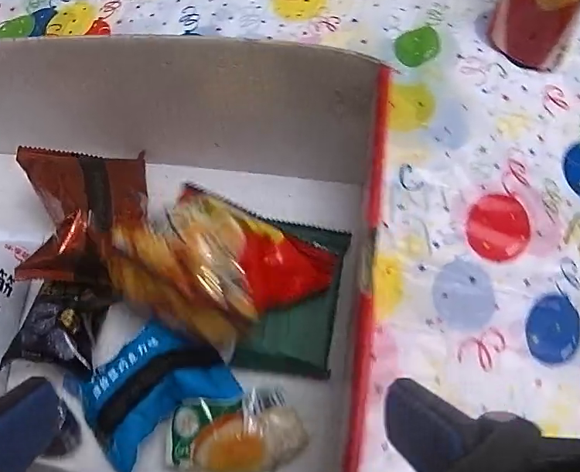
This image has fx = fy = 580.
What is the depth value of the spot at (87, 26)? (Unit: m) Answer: 0.45
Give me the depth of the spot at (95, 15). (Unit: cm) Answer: 45
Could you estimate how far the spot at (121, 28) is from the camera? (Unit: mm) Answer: 444
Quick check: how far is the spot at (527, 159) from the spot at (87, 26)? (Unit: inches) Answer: 14
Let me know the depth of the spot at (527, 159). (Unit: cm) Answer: 38
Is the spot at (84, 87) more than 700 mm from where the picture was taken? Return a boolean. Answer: false
